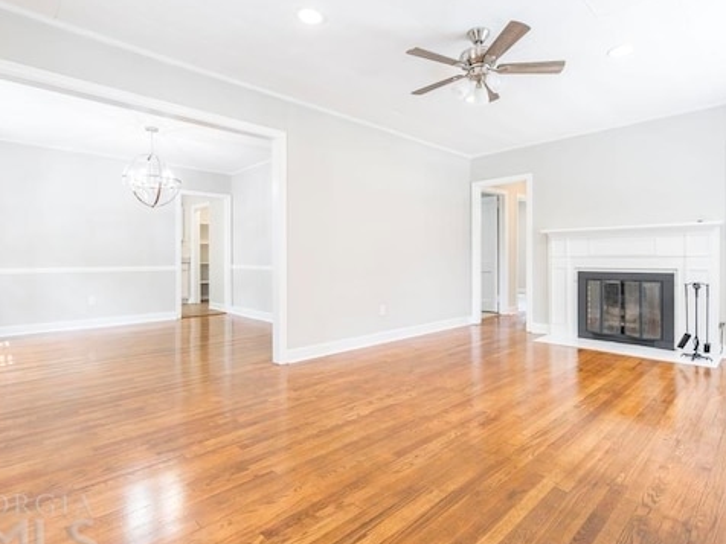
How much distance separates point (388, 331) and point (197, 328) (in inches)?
122

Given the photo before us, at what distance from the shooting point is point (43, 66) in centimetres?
286

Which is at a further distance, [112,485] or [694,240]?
[694,240]

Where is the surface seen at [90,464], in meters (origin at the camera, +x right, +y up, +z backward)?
(-1.40, -0.99, -2.28)

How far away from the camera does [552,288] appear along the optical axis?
17.4 feet

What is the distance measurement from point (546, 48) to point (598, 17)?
1.40 feet

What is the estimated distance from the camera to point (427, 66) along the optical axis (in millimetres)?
3343

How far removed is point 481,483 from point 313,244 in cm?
304

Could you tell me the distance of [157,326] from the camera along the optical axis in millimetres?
6674

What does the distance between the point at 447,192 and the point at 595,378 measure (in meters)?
3.42

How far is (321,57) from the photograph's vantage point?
10.7 ft

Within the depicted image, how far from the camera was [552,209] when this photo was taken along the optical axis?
5.42 m

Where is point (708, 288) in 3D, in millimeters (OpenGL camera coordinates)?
(3641, -174, -4098)

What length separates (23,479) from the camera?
84.2 inches

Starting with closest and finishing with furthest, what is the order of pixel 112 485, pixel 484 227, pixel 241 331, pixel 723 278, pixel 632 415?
pixel 112 485
pixel 632 415
pixel 723 278
pixel 241 331
pixel 484 227

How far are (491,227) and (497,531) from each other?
6474 millimetres

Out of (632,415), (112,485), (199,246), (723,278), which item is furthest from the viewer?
(199,246)

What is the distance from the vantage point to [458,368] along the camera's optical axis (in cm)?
394

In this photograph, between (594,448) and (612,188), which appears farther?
(612,188)

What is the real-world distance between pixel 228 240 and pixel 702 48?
744cm

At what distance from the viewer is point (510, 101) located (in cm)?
406

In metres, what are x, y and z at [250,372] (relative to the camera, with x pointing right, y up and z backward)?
(-1.02, -0.93, -3.95)

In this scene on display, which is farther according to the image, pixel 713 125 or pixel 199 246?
pixel 199 246
